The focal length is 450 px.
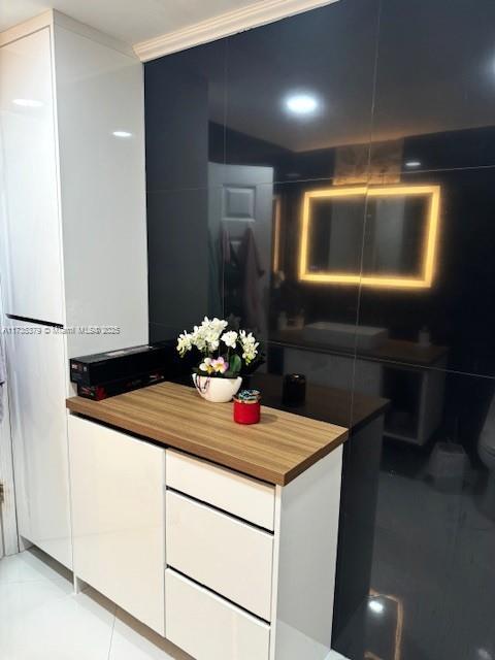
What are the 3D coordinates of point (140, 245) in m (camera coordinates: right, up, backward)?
(-0.52, 0.41, -2.21)

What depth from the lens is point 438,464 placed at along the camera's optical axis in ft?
4.91

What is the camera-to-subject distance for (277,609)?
1372mm

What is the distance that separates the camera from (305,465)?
1385 mm

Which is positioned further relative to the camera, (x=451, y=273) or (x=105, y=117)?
(x=105, y=117)

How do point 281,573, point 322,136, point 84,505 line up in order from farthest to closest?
point 84,505 → point 322,136 → point 281,573

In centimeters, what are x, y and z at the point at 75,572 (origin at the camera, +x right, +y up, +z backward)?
(-78, -111, -205)

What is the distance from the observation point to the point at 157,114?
6.86ft

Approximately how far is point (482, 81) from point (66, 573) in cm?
263

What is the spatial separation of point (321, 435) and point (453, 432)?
16.8 inches

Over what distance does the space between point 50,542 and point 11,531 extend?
11.9 inches

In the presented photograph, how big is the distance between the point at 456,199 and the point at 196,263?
1124 mm

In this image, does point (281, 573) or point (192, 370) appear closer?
point (281, 573)

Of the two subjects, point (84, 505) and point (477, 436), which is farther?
point (84, 505)

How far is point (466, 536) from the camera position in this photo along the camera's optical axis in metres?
1.46

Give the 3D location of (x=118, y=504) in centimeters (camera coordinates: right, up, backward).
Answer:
(-52, -70, -179)

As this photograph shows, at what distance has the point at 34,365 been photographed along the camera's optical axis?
2076 mm

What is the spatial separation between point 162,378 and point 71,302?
55 centimetres

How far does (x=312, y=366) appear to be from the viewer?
1.75m

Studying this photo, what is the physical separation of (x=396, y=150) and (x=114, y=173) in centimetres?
124

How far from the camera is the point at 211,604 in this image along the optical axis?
1518mm

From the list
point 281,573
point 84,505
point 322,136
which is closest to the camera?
point 281,573

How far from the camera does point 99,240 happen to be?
2.00 meters
